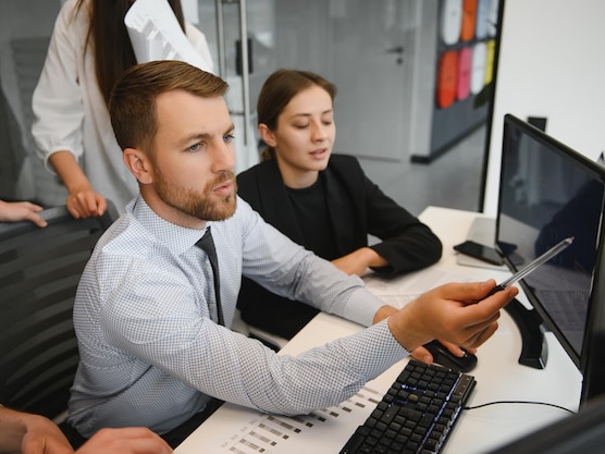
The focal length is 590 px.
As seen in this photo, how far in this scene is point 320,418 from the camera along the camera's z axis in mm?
976

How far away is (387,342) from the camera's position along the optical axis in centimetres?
91

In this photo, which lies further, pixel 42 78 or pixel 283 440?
pixel 42 78

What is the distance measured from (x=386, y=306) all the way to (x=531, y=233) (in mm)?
358

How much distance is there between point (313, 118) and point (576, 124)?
1.23 meters

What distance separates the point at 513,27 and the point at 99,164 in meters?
1.66

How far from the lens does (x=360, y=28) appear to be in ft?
11.3

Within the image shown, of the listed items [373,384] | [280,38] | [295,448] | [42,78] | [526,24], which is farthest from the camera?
[280,38]

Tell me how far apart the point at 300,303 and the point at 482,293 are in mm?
651

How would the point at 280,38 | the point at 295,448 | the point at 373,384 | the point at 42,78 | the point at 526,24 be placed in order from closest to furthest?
the point at 295,448, the point at 373,384, the point at 42,78, the point at 526,24, the point at 280,38

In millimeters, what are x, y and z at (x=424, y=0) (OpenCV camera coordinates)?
(693, -1282, 3342)

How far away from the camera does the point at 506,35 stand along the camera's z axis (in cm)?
235

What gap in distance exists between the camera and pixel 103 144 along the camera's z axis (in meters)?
1.80

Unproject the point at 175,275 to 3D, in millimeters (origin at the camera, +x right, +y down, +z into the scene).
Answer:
(-227, 88, 1049)

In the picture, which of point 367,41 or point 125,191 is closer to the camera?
point 125,191

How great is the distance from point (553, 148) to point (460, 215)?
952 millimetres

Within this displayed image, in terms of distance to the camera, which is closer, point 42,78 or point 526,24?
point 42,78

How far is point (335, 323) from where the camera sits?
1304 millimetres

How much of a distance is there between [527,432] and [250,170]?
149 cm

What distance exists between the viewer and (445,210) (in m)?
2.14

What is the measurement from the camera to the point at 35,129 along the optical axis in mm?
1714

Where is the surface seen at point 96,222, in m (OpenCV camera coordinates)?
(-0.48, -0.01, 1.35)

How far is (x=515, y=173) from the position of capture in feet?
4.63
